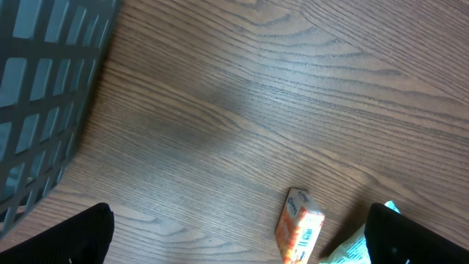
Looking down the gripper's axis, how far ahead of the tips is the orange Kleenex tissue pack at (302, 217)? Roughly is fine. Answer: Approximately 12cm
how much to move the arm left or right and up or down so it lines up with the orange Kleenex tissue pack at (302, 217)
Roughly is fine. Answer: Right: 7cm, down: 12cm
